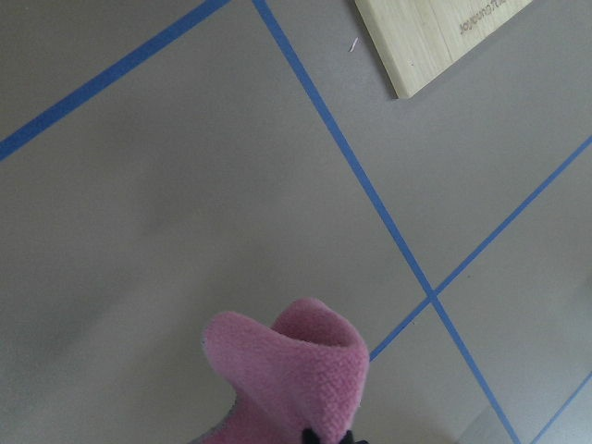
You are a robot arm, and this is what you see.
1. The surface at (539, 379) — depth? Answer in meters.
About 0.661m
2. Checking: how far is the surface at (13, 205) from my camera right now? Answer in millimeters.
About 310mm
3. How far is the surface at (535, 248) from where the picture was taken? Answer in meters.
About 0.579m
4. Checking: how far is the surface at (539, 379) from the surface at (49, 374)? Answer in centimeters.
About 66.6cm
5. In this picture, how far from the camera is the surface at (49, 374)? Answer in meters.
About 0.347m
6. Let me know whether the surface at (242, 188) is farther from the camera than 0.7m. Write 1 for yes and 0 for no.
0
